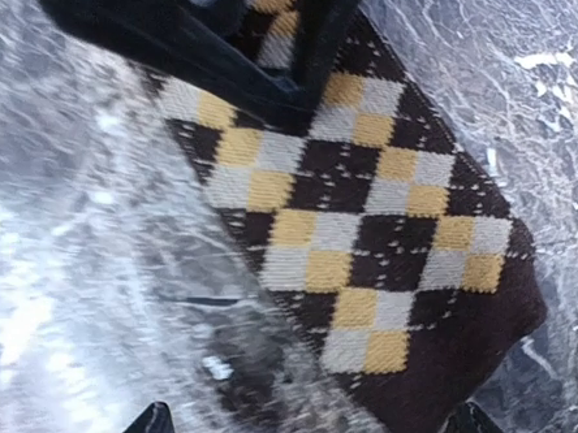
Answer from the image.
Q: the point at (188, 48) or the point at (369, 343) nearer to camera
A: the point at (188, 48)
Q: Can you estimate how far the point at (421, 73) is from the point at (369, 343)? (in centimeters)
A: 10.1 cm
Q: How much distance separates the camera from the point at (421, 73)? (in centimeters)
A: 15.8 cm
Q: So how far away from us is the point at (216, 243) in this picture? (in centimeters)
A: 13.4 cm
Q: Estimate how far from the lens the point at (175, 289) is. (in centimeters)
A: 12.9 cm
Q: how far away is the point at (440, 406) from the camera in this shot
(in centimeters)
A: 13.0 cm
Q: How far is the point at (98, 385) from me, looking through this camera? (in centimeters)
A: 12.0 cm
